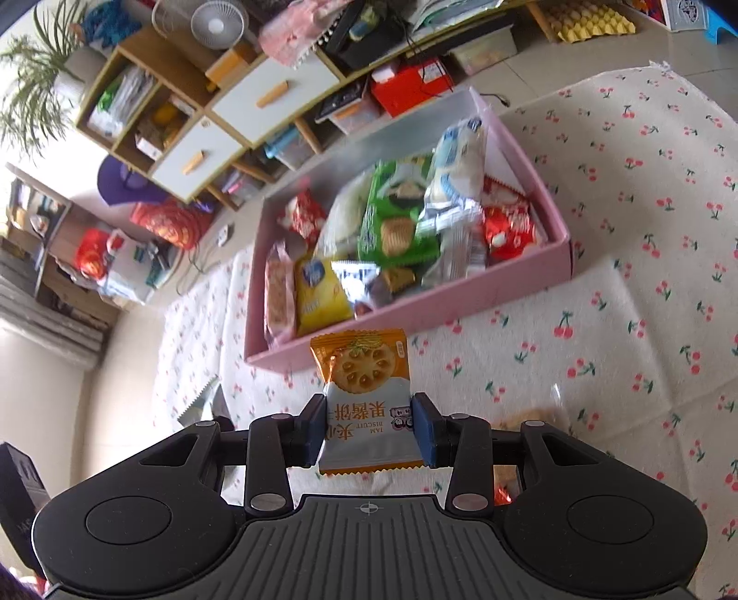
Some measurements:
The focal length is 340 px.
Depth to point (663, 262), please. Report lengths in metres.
0.158
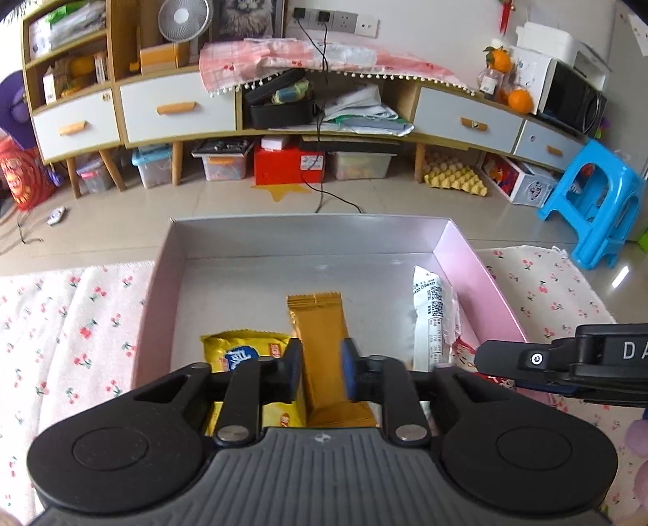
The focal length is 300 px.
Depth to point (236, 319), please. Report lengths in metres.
0.212
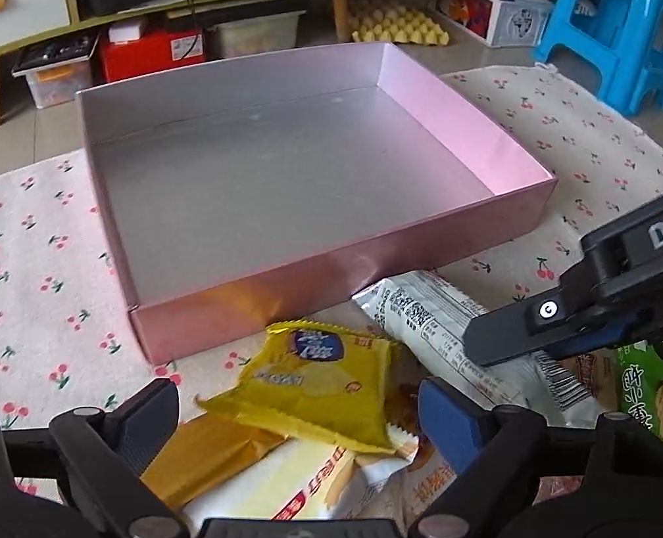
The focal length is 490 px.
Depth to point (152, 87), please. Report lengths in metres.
0.304
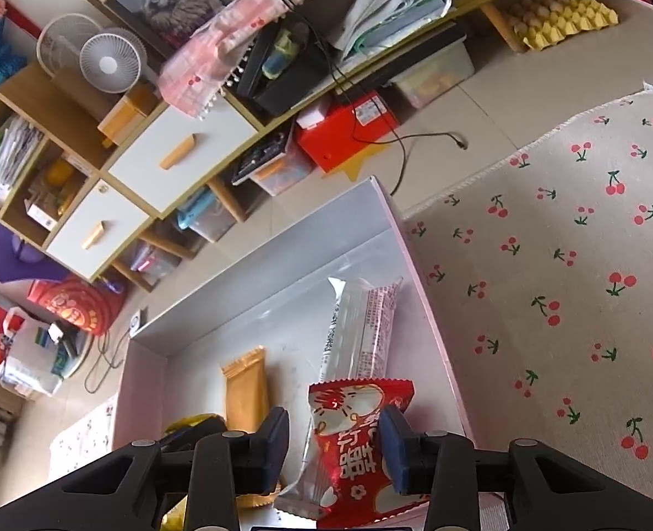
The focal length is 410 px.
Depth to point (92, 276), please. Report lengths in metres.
1.165
